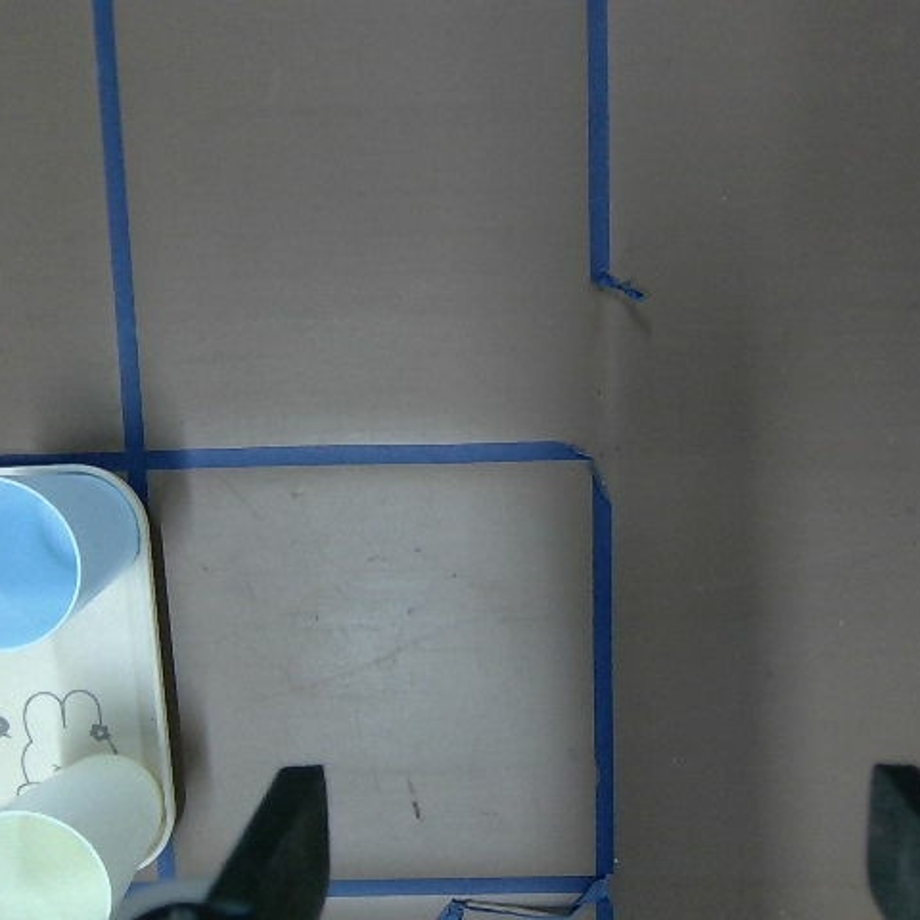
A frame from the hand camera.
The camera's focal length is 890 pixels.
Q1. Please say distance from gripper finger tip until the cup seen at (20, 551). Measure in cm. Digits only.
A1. 39.5

